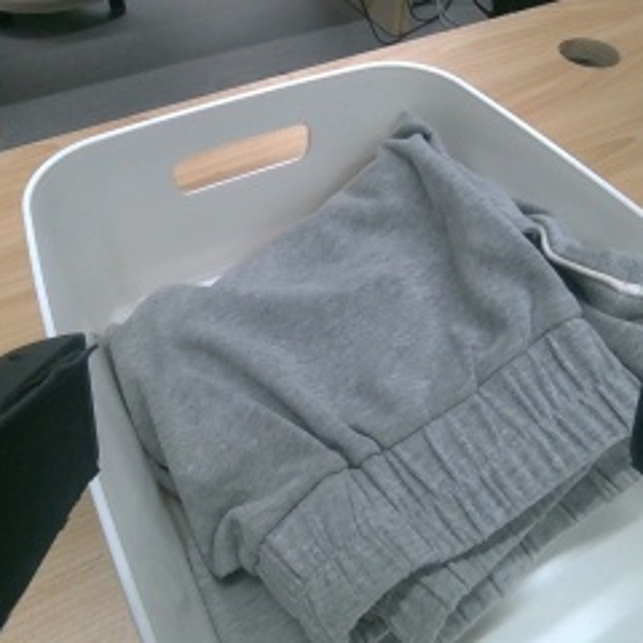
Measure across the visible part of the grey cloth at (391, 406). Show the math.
True size ≈ 16.4 cm
Edge pixels: (191, 543), (567, 286)
Size in the image = √((567 - 191)² + (543 - 286)²) = 455 px
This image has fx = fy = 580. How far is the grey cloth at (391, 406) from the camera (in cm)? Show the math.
Depth = focal length × true size / size in the image = 580 × 16.4 / 455 = 20.9 cm
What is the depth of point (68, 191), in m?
0.239
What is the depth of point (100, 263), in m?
0.271
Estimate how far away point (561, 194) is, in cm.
23.8
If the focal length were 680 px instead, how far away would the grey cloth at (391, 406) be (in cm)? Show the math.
Depth = focal length × true size / size in the image = 680 × 16.4 / 455 = 24.5 cm
